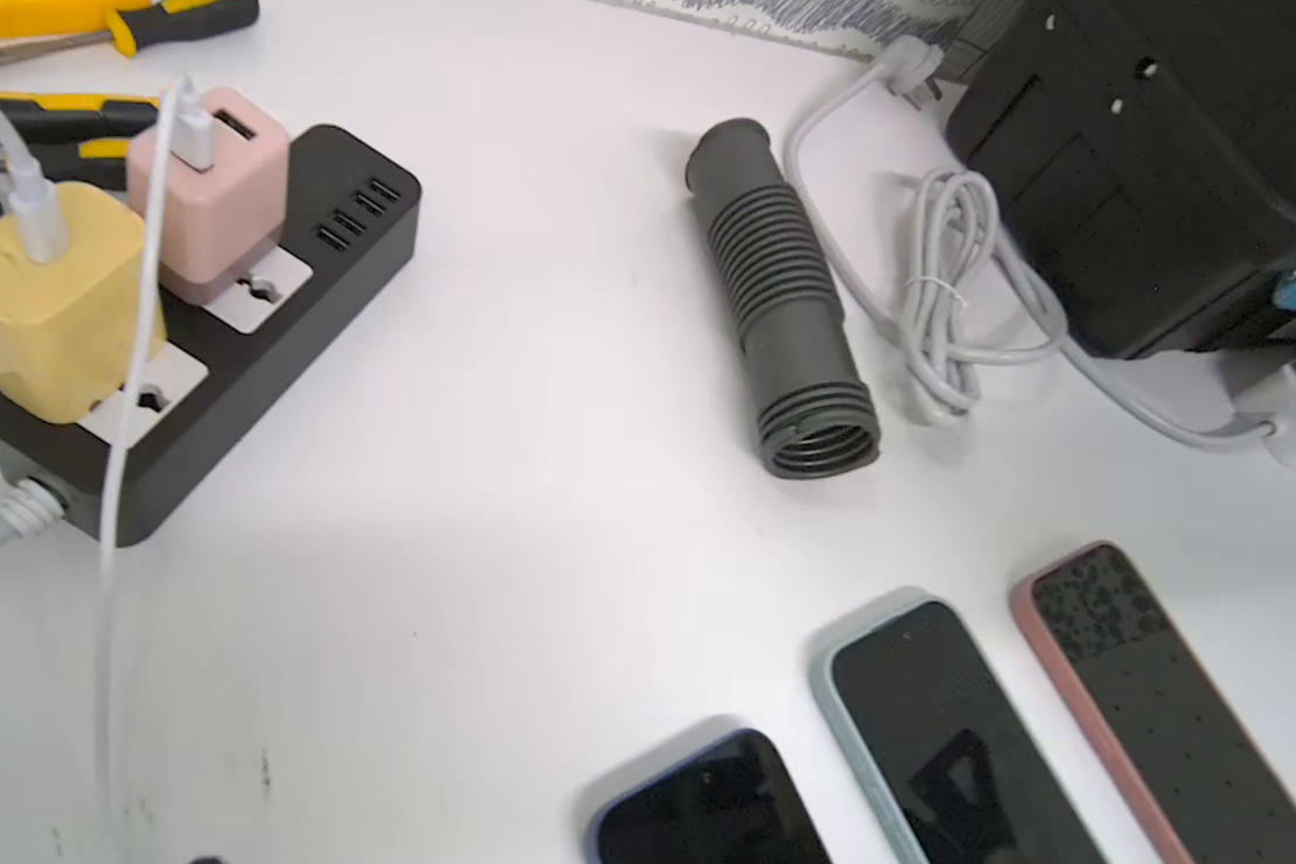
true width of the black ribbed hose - 4.3 cm
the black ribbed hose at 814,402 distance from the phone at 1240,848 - 22.8 cm
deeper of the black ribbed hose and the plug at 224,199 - The black ribbed hose
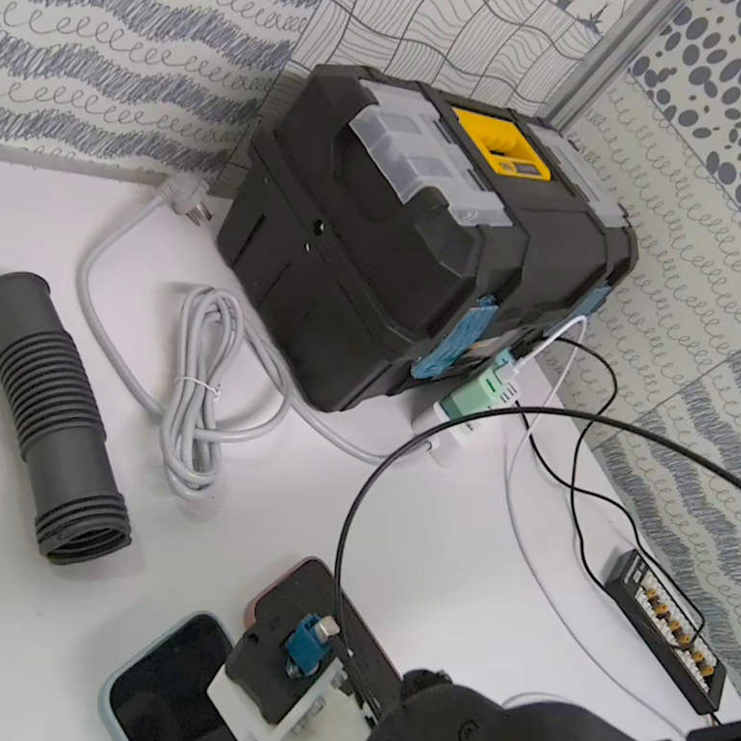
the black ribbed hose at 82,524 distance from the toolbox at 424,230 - 27.3 cm
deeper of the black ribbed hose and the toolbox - The toolbox
